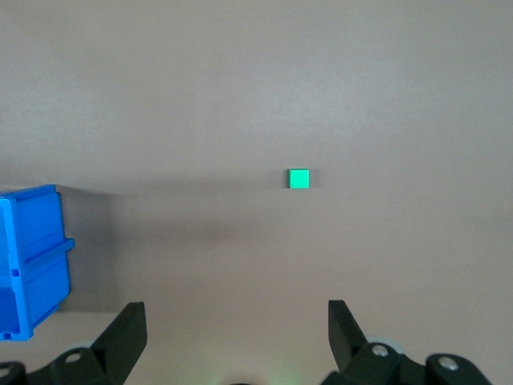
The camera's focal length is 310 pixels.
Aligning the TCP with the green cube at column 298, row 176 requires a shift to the right.
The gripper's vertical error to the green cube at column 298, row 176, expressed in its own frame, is 4.4 centimeters up.
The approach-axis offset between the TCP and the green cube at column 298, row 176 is 42.2 centimeters.
